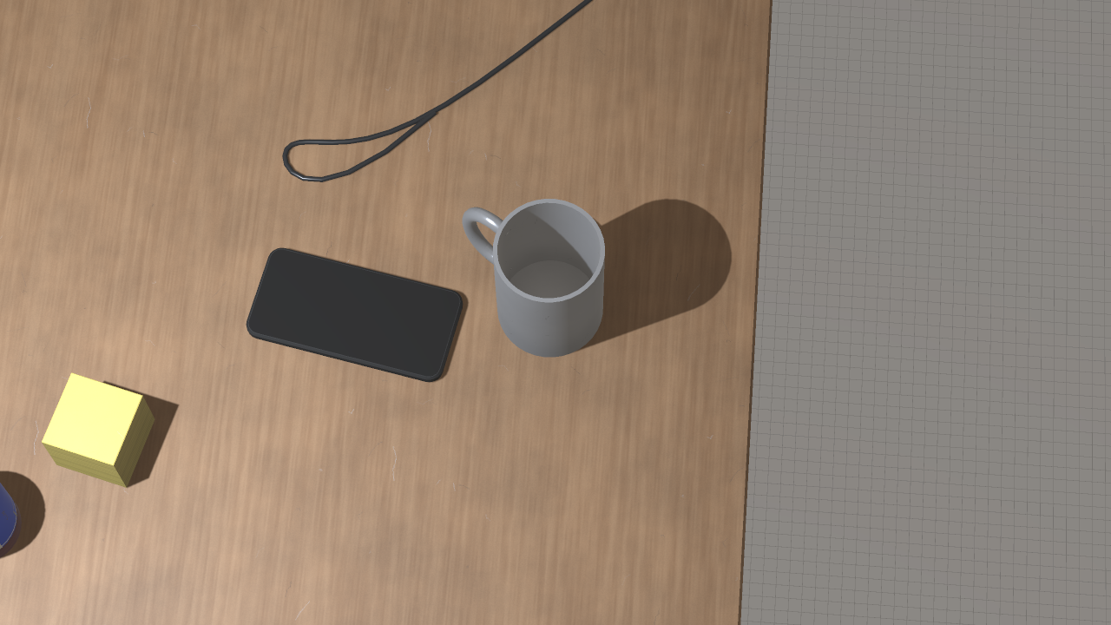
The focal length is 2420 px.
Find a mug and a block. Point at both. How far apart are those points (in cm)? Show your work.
Mug: pixel (544, 266), depth ~ 172.5 cm
Block: pixel (98, 430), depth ~ 163.2 cm
Gap across the image ~ 32.0 cm
Depth gap = 172.5 - 163.2 = 9.3 cm
Total distance = sqrt(gap across the image**2 + depth gap**2) = sqrt(32.0**2 + 9.3**2) = 33.3 cm
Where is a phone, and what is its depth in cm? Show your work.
Pixel: (355, 314)
Opposite edges: (257, 289), (452, 339)
Apparent size = sqrt((452 - 257)**2 + (339 - 289)**2) = 201 px
Actual size ~ 14.4 cm
Depth = focal length * actual size / apparent size = 2420 * 14.4 / 201 = 173.4 cm
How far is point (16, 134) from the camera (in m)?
1.769
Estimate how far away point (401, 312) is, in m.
1.708
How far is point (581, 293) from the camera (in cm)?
161.0
